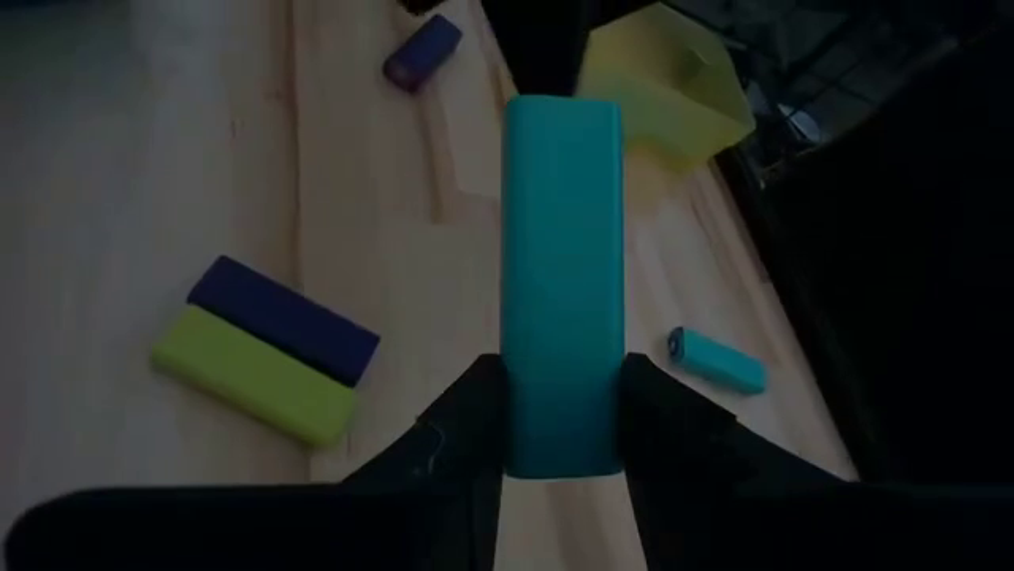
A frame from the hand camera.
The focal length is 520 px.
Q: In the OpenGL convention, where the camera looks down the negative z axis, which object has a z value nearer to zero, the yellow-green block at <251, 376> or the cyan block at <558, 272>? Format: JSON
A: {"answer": "the cyan block"}
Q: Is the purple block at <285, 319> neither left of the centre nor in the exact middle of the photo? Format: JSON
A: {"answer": "no"}
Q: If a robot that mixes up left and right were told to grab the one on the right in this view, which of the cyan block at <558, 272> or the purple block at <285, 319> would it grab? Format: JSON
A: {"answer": "the purple block"}
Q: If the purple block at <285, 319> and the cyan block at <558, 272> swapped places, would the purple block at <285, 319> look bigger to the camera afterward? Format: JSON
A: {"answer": "yes"}
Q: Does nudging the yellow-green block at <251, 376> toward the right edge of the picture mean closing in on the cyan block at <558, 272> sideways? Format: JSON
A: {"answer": "yes"}
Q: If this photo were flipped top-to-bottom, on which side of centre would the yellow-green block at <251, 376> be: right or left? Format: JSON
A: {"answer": "left"}
